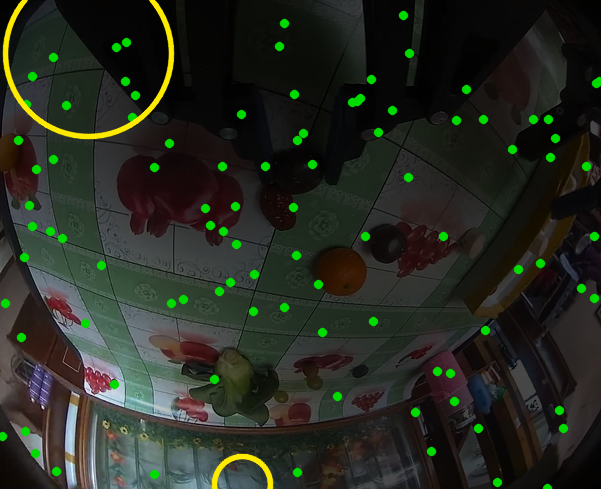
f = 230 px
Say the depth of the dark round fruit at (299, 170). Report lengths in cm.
11.1
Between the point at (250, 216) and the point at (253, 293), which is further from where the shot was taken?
point at (253, 293)
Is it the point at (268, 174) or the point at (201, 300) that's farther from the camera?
point at (201, 300)
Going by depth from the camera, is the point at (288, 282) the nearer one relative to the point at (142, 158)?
Nope.
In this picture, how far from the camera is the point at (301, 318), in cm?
21.2
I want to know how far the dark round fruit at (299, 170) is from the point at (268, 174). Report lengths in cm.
1.6
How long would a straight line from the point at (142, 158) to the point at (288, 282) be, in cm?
13.9
